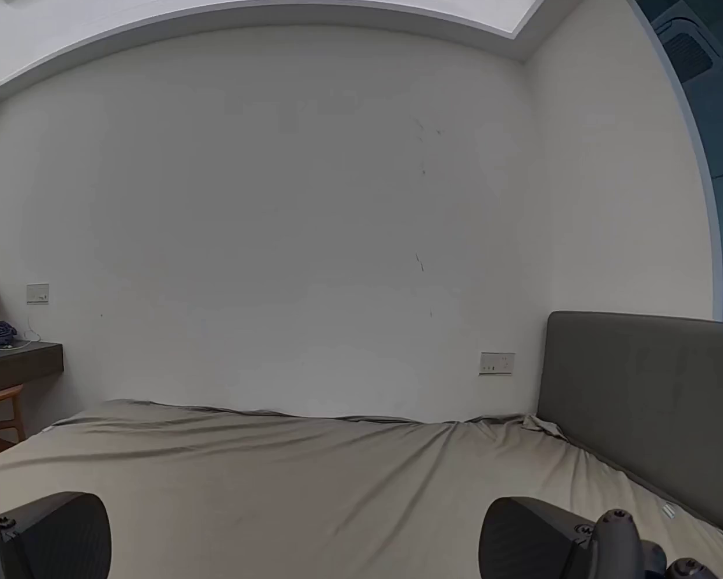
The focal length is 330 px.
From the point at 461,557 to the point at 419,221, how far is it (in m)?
1.169

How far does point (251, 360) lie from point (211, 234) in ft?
1.764

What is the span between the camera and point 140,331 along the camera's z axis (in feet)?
3.814

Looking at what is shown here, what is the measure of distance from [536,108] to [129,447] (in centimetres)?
228.9

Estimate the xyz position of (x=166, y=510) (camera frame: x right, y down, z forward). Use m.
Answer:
(-0.402, 0.467, 0.504)

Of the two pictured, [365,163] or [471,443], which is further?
[365,163]

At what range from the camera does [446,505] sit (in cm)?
67.3

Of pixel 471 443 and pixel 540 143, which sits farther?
pixel 540 143

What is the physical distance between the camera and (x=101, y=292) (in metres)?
1.141

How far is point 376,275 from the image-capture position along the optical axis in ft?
4.310

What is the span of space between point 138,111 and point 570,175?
2.007 meters

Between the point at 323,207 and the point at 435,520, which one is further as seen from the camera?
the point at 323,207

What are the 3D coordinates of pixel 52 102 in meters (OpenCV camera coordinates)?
(-1.634, -1.183, 1.115)

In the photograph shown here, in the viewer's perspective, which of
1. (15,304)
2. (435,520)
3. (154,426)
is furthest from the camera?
(15,304)

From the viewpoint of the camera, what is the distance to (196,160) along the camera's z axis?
1.229m

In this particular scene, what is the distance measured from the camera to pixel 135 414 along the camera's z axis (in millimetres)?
983

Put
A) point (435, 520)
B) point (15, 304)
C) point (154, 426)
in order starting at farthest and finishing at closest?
point (15, 304), point (154, 426), point (435, 520)

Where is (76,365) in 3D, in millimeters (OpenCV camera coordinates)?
(-1305, 314, 1101)

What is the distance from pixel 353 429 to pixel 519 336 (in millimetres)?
843

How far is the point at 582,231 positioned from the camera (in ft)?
4.176

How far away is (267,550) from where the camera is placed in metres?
0.458

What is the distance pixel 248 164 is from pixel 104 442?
1171 mm

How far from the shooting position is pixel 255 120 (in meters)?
1.273
